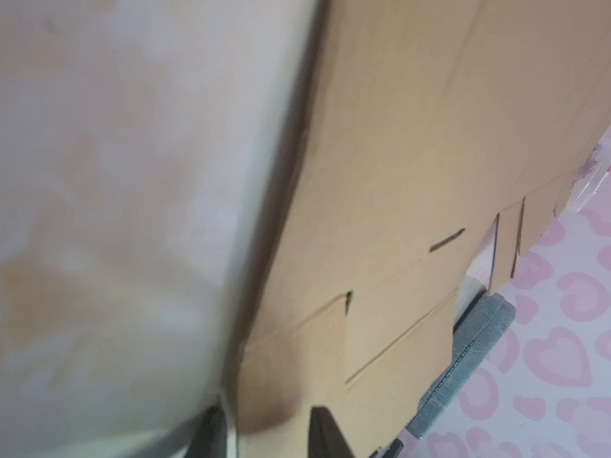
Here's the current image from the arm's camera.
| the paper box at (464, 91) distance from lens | 10cm |
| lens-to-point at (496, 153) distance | 15cm |
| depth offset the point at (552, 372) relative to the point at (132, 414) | 48cm |
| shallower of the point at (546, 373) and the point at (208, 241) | The point at (208, 241) |
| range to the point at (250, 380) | 9cm |
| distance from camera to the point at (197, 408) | 9cm |
